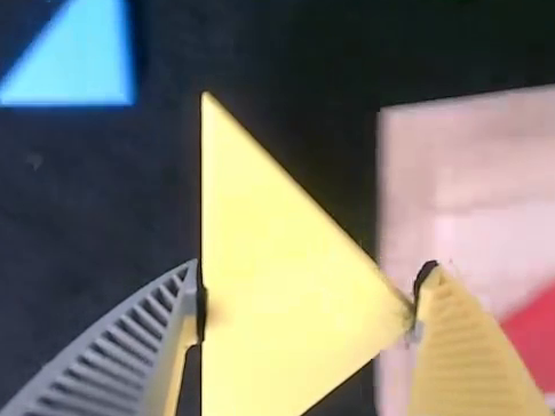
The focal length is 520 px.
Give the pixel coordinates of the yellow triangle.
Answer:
(263, 273)

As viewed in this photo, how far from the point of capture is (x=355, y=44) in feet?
0.407

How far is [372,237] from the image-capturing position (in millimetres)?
154

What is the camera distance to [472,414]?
84 mm

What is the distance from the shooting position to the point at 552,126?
0.135 metres

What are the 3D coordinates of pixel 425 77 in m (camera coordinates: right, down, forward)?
(0.036, -0.032, 0.129)

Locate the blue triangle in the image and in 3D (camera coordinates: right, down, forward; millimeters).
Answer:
(74, 44), at (-47, -38, 118)

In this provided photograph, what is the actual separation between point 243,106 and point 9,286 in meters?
0.095

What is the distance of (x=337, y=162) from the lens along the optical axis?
0.141 metres

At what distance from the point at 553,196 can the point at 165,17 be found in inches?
4.40

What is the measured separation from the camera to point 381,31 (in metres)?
0.123

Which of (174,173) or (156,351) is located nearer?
(156,351)

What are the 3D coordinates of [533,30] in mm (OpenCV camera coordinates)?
(59, -41, 125)

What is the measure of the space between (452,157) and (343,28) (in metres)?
0.044

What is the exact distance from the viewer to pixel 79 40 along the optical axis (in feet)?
0.386

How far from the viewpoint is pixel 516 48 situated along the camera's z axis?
12.7 centimetres

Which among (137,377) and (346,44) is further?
(346,44)

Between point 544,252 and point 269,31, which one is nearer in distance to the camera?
point 269,31

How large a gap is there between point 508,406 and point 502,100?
7.5 cm
